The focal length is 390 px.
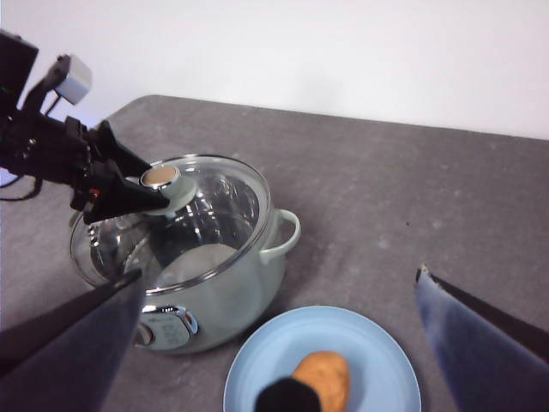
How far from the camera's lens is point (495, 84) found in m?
0.684

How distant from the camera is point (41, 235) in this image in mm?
682

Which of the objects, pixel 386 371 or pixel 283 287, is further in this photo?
pixel 283 287

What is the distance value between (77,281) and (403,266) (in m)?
0.482

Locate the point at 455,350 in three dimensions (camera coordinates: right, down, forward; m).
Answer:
(0.048, 0.041, 0.108)

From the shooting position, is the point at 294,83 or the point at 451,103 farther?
the point at 294,83

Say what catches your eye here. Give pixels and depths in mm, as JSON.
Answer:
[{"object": "steamer", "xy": [256, 283], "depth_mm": 441}, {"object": "plate", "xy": [386, 360], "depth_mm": 432}]

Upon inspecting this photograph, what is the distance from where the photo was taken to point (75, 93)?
35.4cm

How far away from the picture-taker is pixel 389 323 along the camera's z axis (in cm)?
47.4

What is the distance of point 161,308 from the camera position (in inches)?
15.39

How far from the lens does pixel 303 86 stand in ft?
2.832

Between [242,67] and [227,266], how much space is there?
634 millimetres

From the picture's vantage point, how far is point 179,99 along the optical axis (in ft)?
3.432

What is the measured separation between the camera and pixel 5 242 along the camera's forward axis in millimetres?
679

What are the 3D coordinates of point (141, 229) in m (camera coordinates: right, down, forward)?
(-0.193, 0.034, 0.537)

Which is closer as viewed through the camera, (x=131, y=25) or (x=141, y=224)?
(x=141, y=224)

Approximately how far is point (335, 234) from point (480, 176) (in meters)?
0.271

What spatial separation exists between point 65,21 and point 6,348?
1.207m
